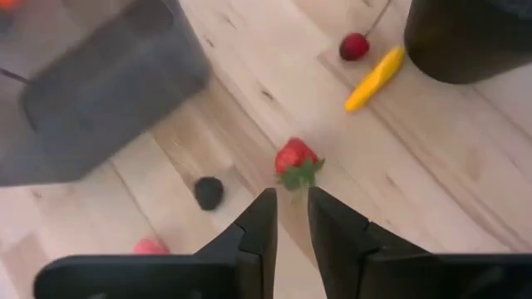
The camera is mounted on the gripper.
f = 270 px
Prompt: Not the length, the width: how wide is the strawberry? (in inches) Tell me briefly.
Response: 1.4 inches

Prompt: Not the length, the width: how wide is the cherry? (in inches) Tell me briefly.
Response: About 0.9 inches.

Prompt: Find the distance between the strawberry and the camera. (in inches) Tell me briefly.
Response: Roughly 7.5 inches from the viewpoint.

Prompt: What depth would a depth sensor at the camera report for the cherry? (in inches) Tell me briefly.
Response: Roughly 8.4 inches from the viewpoint.

